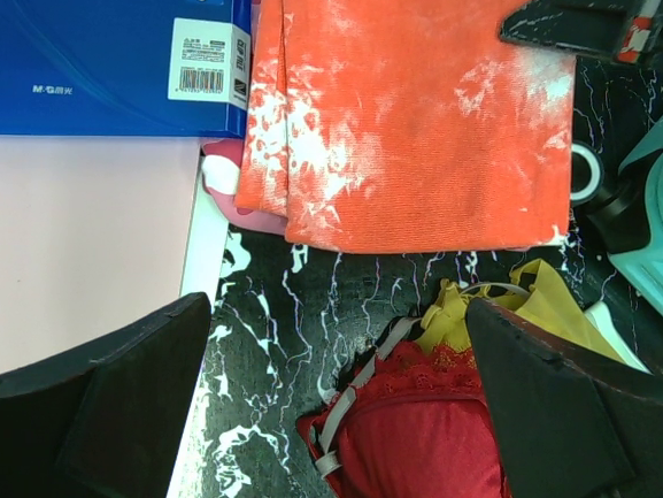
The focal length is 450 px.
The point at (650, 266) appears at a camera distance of 34.7 centimetres.
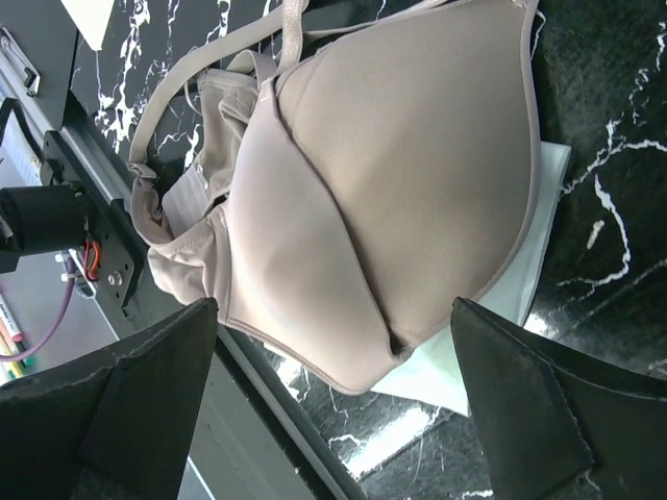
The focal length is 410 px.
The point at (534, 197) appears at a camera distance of 15.1 centimetres.
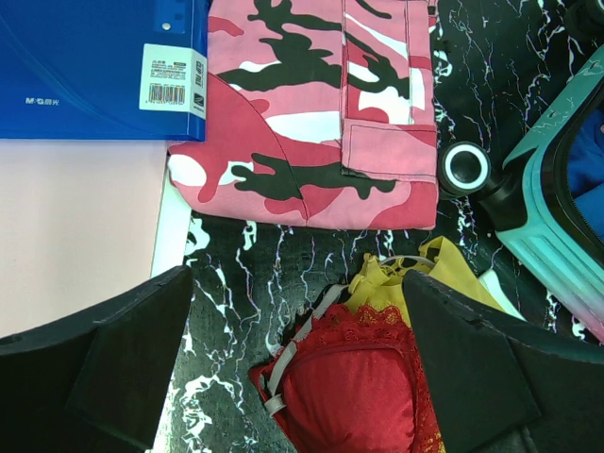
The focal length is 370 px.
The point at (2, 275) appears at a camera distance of 31.1 centimetres.
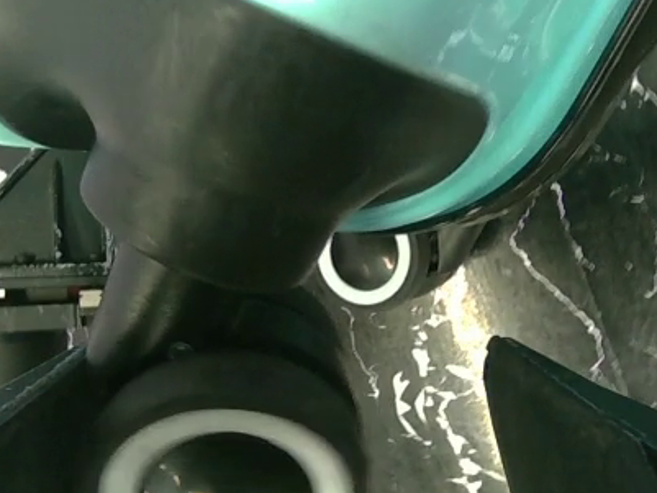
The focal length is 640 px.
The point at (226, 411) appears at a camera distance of 10.4 centimetres.
